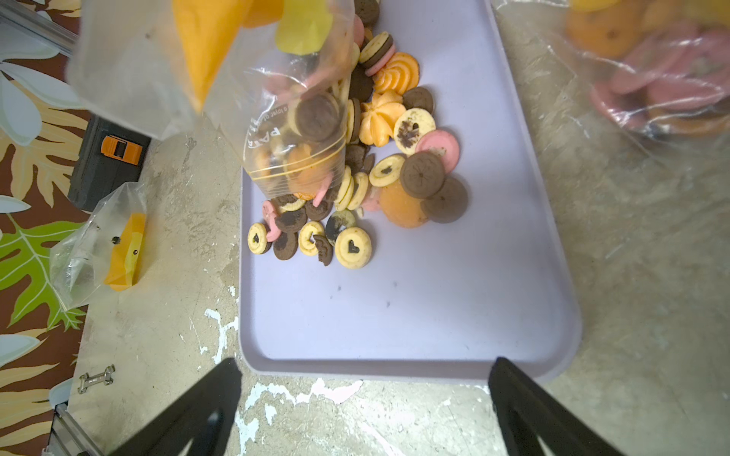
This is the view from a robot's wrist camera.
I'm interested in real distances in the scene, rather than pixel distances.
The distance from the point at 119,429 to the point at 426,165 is 56 cm.
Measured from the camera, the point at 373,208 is 21 cm away.
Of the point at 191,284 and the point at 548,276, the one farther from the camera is the point at 191,284.
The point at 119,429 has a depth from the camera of 38 cm.
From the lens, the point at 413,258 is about 18 cm away.
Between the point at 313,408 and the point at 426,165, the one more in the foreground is the point at 426,165.
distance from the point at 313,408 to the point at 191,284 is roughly 24 cm
